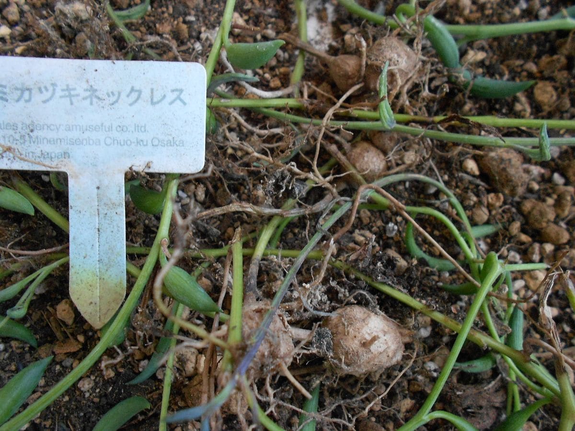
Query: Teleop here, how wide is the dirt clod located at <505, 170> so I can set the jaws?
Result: 1.0 cm
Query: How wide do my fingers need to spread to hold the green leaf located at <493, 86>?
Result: 0.5 cm
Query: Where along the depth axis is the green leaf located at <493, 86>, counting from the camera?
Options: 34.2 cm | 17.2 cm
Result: 17.2 cm
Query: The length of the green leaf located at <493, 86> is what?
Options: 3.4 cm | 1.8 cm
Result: 1.8 cm
